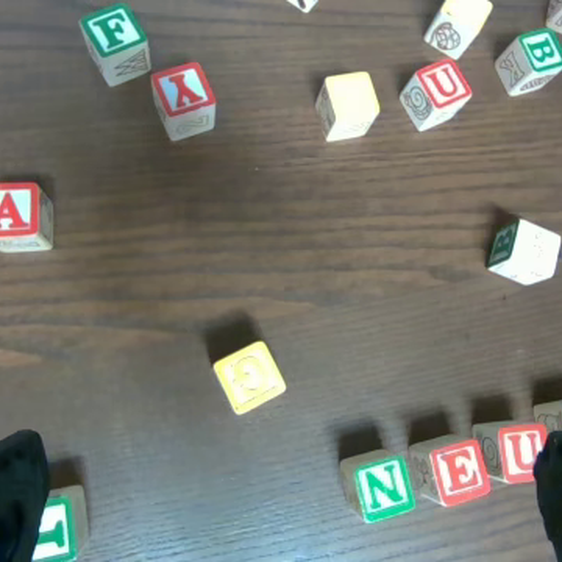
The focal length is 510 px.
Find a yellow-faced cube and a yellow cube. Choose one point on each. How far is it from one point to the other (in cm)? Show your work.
Yellow-faced cube: pixel (250, 380), depth ~ 27.1 cm
Yellow cube: pixel (348, 106), depth ~ 31.3 cm
Difference across the image ~ 17.0 cm
Depth difference = 31.3 - 27.1 = 4.2 cm
Straight-line distance = sqrt(difference across the image**2 + depth difference**2) = sqrt(17.0**2 + 4.2**2) = 17.5 cm
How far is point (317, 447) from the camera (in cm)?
29.9
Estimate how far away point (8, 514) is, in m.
0.086
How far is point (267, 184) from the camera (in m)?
0.327
